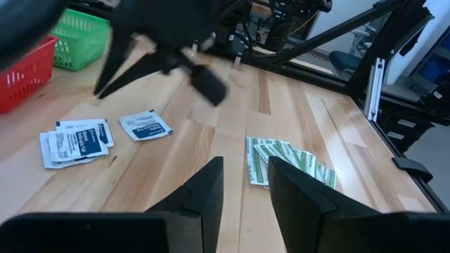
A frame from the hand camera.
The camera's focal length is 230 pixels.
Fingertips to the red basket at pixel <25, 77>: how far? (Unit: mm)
285 mm

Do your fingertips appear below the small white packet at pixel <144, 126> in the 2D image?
yes

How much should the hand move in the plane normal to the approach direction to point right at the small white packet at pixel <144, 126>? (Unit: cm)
11.3 cm left / 3.8 cm down

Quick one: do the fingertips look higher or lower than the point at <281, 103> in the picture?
lower

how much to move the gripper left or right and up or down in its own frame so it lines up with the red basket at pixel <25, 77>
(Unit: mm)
235 mm left / 23 mm up

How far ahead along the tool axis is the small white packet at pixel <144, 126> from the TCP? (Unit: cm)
17.0 cm

